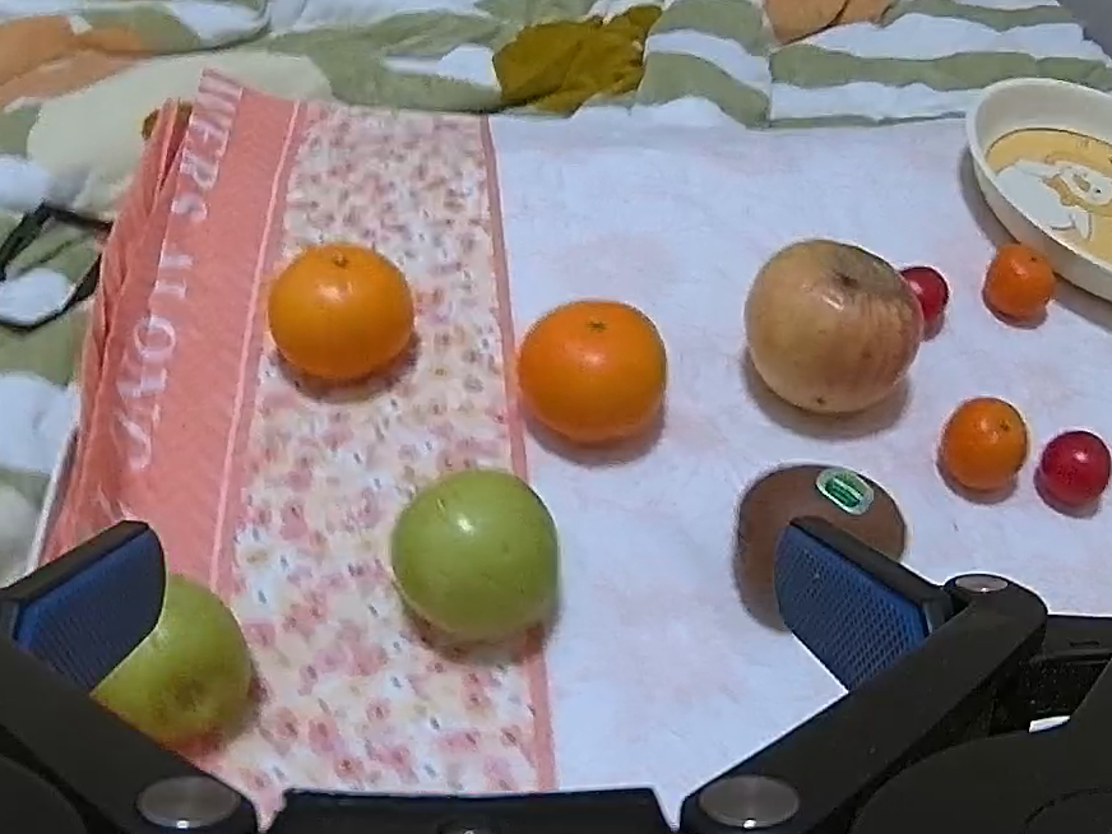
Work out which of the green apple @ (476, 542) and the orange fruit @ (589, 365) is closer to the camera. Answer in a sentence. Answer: The green apple @ (476, 542) and the orange fruit @ (589, 365) differ in depth, and the closer of them is the green apple.
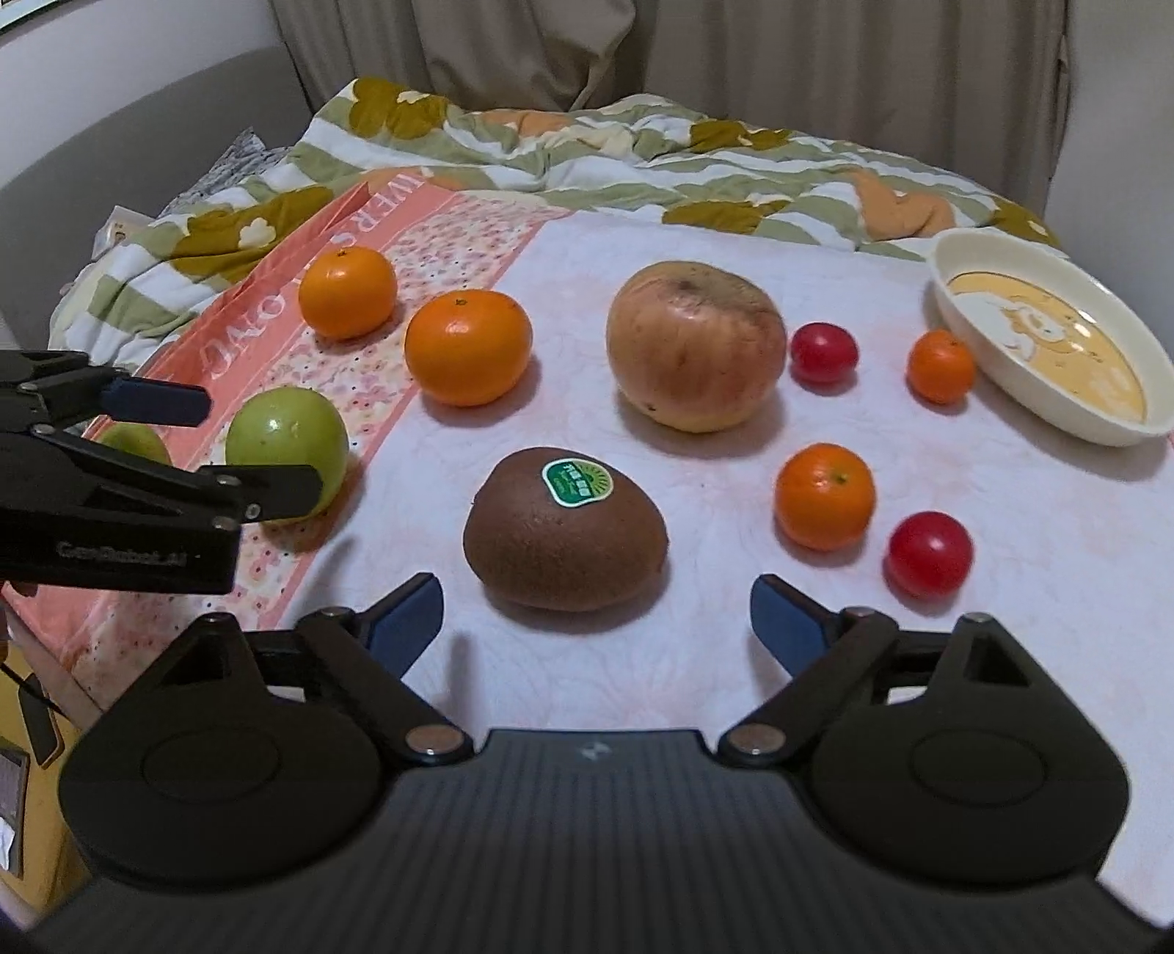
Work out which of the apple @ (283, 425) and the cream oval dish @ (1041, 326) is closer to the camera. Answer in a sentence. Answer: The apple @ (283, 425) and the cream oval dish @ (1041, 326) differ in depth, and the closer of them is the apple.
